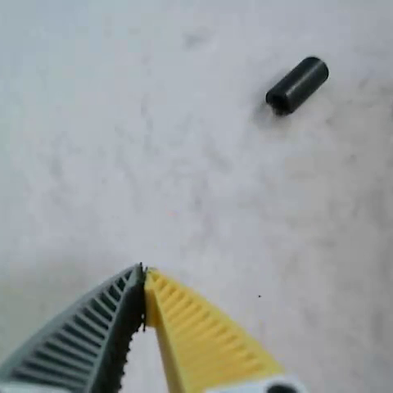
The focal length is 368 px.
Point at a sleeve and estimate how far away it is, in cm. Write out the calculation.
Pixel: (297, 84)
Edges: (273, 108), (324, 62)
Span in pixels = sqrt((324 - 273)**2 + (108 - 62)**2) = 69 px
Physical span ~ 3.6 cm
Depth = focal length * physical span / span in pixels = 368 * 3.6 / 69 = 19.2 cm
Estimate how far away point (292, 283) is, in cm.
16.8
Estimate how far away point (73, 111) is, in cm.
21.1
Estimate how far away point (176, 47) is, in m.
0.230
